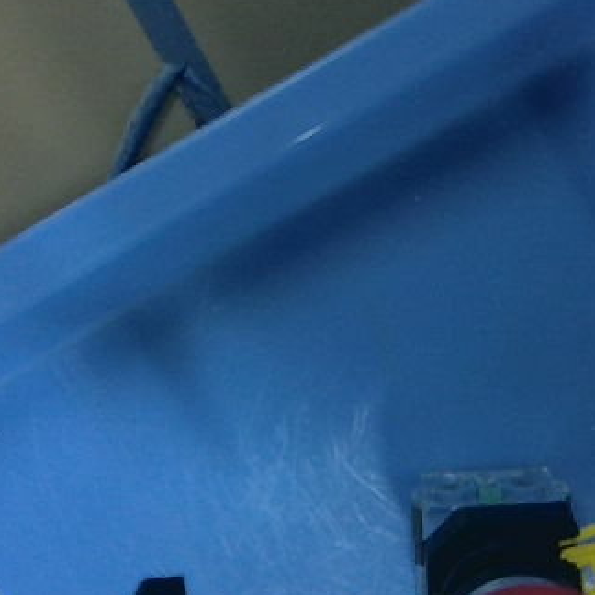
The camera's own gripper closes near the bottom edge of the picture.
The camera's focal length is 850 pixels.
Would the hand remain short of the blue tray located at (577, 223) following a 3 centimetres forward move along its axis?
Yes.
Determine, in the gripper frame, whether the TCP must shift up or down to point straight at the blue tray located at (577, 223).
Up.
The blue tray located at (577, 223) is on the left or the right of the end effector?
right
